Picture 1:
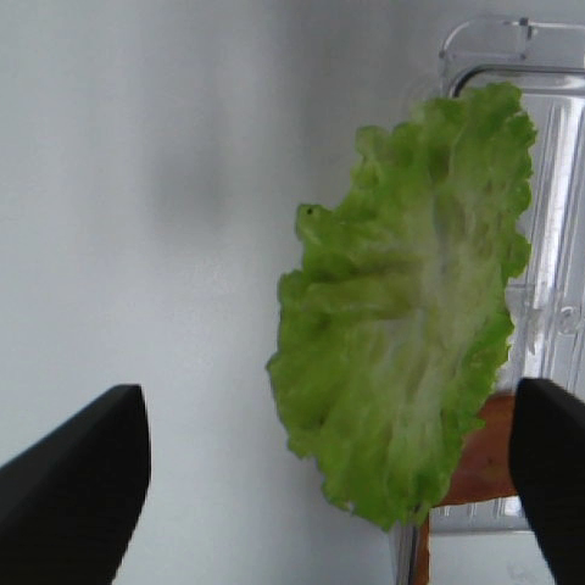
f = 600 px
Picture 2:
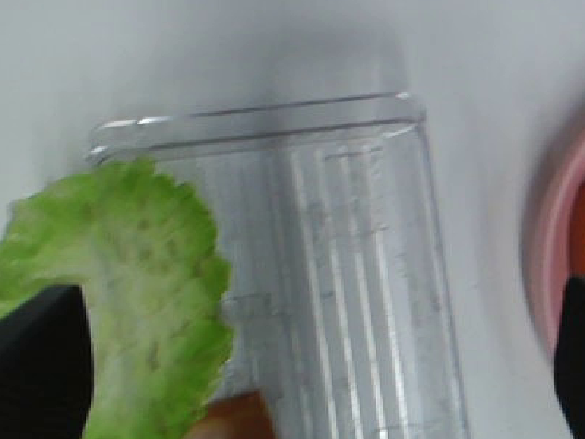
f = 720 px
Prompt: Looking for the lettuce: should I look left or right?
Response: left

